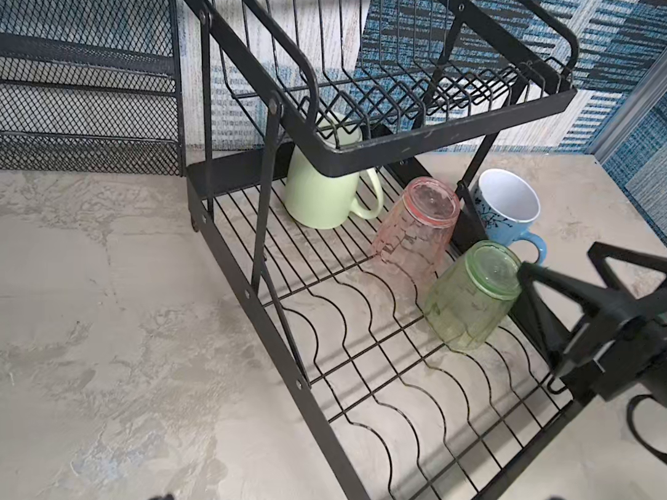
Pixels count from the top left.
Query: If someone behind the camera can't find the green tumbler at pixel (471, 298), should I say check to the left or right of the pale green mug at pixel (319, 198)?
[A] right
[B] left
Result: A
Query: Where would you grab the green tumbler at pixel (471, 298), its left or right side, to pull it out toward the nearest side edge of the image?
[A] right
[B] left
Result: A
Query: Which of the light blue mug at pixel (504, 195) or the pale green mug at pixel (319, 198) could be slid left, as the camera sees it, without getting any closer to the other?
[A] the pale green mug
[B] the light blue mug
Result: A
